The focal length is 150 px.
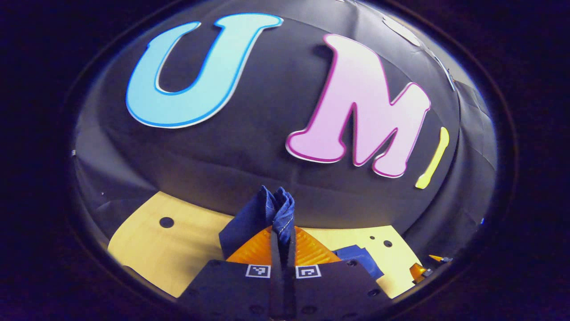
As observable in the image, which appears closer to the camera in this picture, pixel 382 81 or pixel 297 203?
pixel 382 81

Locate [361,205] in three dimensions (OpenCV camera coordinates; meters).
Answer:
(0.258, 0.161, 0.408)

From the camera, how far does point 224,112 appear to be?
9.46 inches

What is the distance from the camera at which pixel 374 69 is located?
7.19 inches

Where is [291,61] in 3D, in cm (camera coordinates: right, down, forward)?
(1.2, -21.4, 20.2)

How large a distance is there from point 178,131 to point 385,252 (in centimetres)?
84.7

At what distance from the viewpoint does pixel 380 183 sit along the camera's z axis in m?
0.354

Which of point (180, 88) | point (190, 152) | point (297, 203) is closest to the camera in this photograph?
point (180, 88)

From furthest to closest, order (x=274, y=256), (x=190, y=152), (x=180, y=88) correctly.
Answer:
1. (x=190, y=152)
2. (x=180, y=88)
3. (x=274, y=256)

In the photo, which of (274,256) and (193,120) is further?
(193,120)

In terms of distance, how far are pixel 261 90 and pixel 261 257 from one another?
27.1cm

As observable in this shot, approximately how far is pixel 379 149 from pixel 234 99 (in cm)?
34.2

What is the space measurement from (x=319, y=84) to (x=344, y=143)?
0.488 feet

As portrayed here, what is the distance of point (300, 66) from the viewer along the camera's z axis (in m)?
0.207

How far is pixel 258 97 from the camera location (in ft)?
0.770

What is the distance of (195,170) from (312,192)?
304 mm

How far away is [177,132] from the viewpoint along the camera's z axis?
0.248 metres

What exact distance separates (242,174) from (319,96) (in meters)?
0.249

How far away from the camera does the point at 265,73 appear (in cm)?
21.2

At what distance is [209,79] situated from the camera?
0.199m

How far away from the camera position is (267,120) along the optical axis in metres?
0.259

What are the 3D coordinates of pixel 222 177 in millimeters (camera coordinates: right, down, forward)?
(-149, 40, 319)
